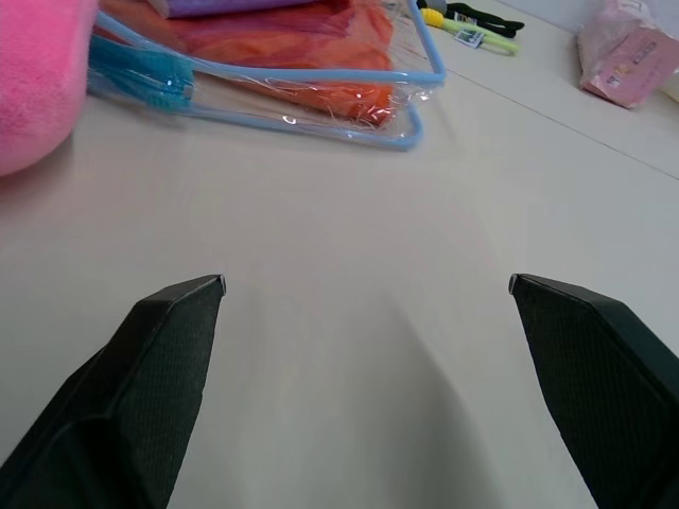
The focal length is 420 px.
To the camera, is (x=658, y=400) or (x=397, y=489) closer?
(x=658, y=400)

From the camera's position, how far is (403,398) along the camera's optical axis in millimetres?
122

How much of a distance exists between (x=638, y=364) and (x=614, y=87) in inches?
18.38

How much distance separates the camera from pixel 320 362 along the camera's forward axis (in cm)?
12.3

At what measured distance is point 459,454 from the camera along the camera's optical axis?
113 mm

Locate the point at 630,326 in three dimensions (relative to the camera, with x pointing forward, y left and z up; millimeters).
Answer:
(68, -48, -12)

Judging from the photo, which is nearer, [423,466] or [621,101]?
[423,466]

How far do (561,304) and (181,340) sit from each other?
0.071 m

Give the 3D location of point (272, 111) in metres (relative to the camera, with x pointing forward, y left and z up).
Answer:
(0.205, 0.030, 0.070)

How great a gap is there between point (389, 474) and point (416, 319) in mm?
53

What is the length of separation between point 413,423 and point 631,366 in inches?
2.62

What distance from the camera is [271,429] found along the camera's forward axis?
105 mm

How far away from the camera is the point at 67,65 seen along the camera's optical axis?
11.9 cm

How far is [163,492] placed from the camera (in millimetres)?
66

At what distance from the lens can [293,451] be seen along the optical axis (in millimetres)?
103

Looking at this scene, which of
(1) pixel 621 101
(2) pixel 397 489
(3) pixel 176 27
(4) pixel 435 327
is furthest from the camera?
(1) pixel 621 101

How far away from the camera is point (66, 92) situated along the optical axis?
118mm

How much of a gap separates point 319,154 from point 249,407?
0.132m

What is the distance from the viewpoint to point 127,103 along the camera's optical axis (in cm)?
18.5

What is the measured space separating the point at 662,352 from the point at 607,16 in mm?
540

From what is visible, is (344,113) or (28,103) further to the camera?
(344,113)

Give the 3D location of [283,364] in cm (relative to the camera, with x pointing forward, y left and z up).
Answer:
(12.0, 1.4, -3.1)

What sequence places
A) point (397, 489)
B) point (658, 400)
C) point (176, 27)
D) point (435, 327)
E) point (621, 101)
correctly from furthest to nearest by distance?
1. point (621, 101)
2. point (176, 27)
3. point (435, 327)
4. point (397, 489)
5. point (658, 400)
